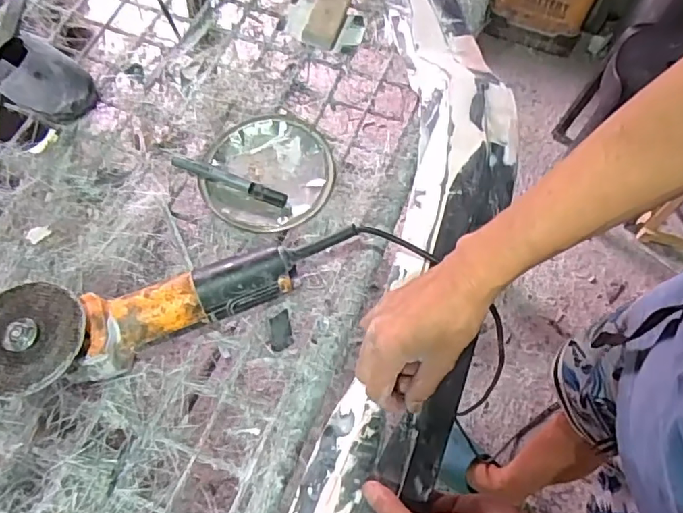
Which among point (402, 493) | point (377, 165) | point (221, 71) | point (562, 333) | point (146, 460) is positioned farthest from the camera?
point (562, 333)

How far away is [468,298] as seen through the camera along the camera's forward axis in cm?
39.8

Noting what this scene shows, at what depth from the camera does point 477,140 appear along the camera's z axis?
0.582 meters

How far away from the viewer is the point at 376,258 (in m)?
0.584

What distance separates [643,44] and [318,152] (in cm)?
102.9

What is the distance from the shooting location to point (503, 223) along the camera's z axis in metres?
0.389

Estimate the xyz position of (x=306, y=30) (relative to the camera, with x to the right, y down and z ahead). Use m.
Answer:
(-0.045, -0.290, 0.687)

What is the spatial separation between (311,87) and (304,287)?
28.1 cm

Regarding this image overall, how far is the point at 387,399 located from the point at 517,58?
170.2 centimetres

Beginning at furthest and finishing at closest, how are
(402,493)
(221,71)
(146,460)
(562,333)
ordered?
(562,333)
(221,71)
(146,460)
(402,493)

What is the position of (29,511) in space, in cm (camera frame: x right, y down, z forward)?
(-28.1, 22.9, 48.3)

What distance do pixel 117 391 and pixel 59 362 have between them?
9.1 cm

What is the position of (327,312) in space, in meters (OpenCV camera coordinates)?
(-0.014, 0.058, 0.553)

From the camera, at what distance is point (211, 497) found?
48.5 cm

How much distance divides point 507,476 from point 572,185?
854mm

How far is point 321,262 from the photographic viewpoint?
22.78 inches

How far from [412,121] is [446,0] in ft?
0.642

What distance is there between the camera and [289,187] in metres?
0.618

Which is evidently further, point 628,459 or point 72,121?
point 72,121

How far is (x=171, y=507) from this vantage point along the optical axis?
482mm

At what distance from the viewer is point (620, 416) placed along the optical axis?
539 mm

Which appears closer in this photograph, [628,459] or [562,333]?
[628,459]

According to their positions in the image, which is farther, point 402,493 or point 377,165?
point 377,165
